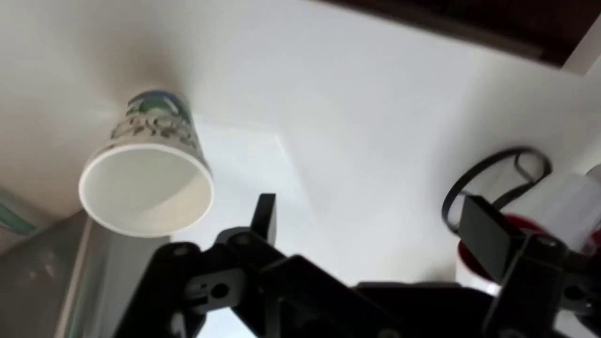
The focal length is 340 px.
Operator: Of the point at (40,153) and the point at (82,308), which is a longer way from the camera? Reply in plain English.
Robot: The point at (40,153) is further away.
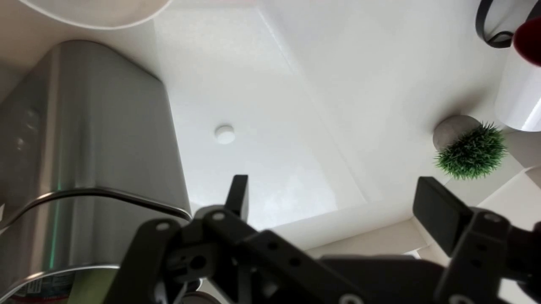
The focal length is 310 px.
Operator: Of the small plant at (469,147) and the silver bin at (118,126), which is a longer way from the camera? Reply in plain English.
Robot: The small plant is further away.
